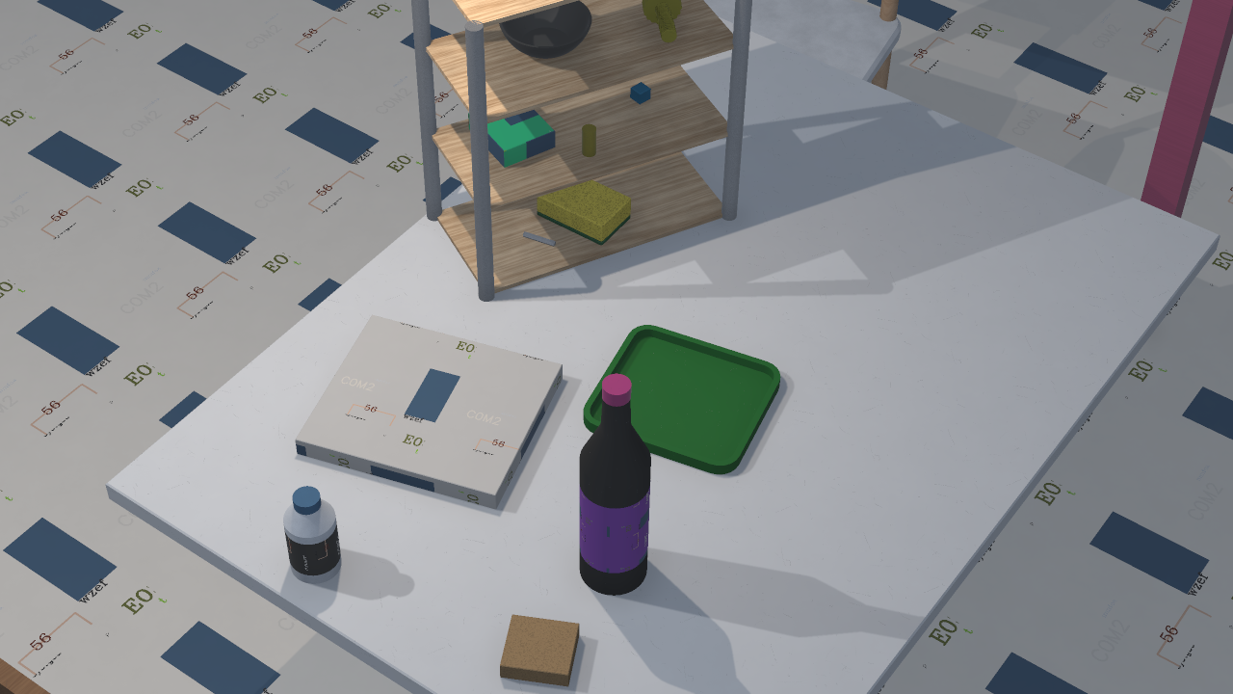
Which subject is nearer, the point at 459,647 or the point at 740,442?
the point at 459,647

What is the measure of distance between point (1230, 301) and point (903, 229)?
1.166 metres

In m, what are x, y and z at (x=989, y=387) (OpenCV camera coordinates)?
(0.456, 0.049, 2.496)

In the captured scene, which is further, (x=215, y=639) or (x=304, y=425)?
(x=215, y=639)

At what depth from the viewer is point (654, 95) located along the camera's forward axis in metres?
2.651

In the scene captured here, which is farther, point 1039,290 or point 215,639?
point 215,639

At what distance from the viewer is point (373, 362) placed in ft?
8.120

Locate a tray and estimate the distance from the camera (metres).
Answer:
[690, 397], 2.473 metres

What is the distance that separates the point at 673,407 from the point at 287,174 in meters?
1.572

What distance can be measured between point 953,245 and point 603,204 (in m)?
0.460

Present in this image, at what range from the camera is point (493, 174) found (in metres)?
2.539

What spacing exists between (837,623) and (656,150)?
67.0 cm

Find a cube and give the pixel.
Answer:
[640, 93]

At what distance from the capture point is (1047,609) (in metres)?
3.136

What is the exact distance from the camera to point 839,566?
2299 mm

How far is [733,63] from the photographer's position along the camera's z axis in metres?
2.519

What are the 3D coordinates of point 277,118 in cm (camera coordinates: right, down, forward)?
(-65.2, -44.1, 393.7)

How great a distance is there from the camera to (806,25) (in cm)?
340.3

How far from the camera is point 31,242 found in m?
3.684
